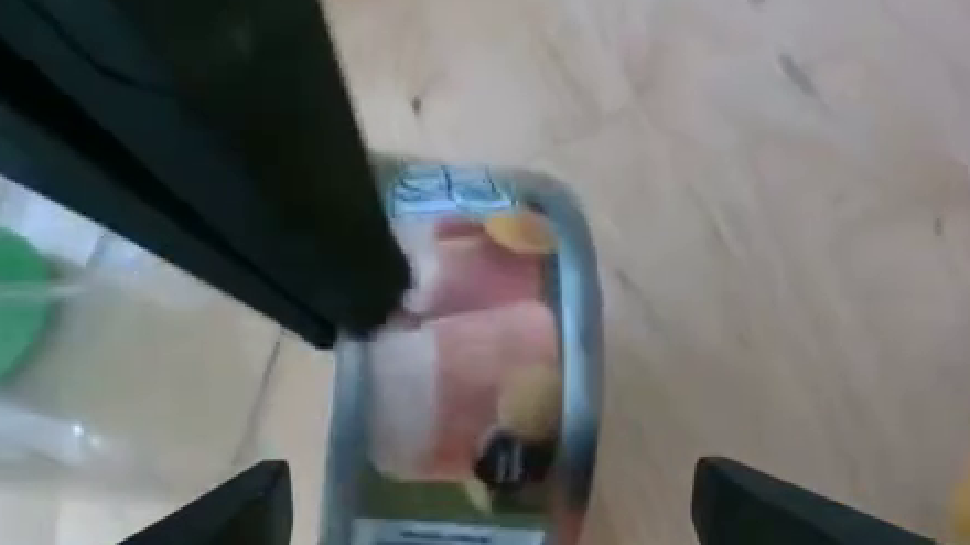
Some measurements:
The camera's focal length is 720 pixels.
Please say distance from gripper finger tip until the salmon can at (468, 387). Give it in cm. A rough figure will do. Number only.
2
